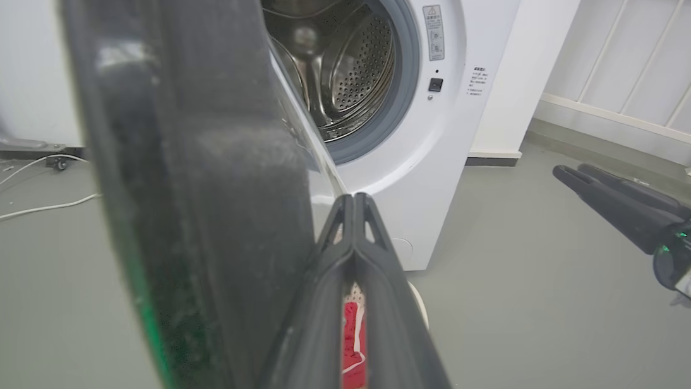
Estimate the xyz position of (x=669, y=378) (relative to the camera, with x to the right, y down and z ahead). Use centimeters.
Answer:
(71.1, 40.8, 61.1)

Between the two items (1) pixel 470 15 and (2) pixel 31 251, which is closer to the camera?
(1) pixel 470 15

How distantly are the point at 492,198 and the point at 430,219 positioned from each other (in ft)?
1.972

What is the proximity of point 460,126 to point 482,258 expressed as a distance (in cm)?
48.9

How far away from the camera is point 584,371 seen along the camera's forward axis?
2.042 ft

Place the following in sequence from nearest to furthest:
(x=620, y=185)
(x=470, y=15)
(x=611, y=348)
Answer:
(x=620, y=185)
(x=470, y=15)
(x=611, y=348)

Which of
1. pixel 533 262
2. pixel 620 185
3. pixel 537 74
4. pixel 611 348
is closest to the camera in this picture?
pixel 620 185

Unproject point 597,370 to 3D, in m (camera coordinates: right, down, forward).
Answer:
(0.540, 0.379, 0.624)

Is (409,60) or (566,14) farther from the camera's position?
(566,14)

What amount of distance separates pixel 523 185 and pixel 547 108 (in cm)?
70.9

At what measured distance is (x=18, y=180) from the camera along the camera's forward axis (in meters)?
0.975

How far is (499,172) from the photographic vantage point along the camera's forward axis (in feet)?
4.347

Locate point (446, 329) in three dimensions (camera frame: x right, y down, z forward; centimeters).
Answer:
(22.5, 30.2, 68.6)

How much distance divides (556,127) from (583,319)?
1.297m

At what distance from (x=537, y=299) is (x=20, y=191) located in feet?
4.962

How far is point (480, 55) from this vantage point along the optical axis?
1.574 feet

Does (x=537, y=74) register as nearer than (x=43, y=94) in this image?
No

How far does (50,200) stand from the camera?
0.916 m

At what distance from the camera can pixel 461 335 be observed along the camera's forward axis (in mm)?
679

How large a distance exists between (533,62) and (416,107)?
0.889m

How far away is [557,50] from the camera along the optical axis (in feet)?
3.590

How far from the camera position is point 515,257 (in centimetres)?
89.6

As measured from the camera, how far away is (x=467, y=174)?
127.2 cm
